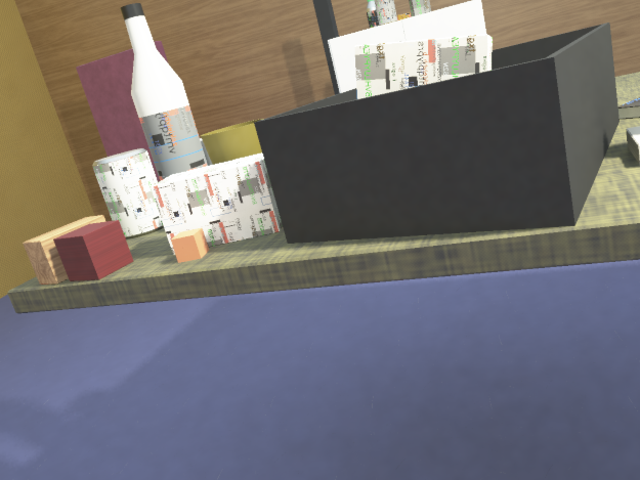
<question>Check: the box at (219,202) nearer than 0.26 metres to camera?
a) No b) Yes</question>
<answer>a</answer>
<question>Check: the spot at pixel (529,426) nearer than 0.5 metres to camera?
a) No b) Yes</question>
<answer>a</answer>
<question>Check: the spot at pixel (480,276) nearer than 0.9 metres to camera?
a) No b) Yes</question>
<answer>a</answer>
<question>Check: the cube at (189,245) nearer than 1 metre to camera?
a) Yes b) No</question>
<answer>a</answer>
<question>Check: the can at (129,191) nearer than 1 metre to camera?
a) No b) Yes</question>
<answer>b</answer>
<question>Check: the spot at pixel (180,461) nearer than 0.96 metres to camera?
a) No b) Yes</question>
<answer>a</answer>
<question>Range to the bottle at (161,102)?
a) 1.191 metres b) 1.749 metres c) 2.569 metres d) 0.811 metres</question>
<answer>d</answer>
<question>Compute the depth of the spot at pixel (451,291) in camera coordinates.
a) 1.047 metres b) 1.877 metres</question>
<answer>b</answer>
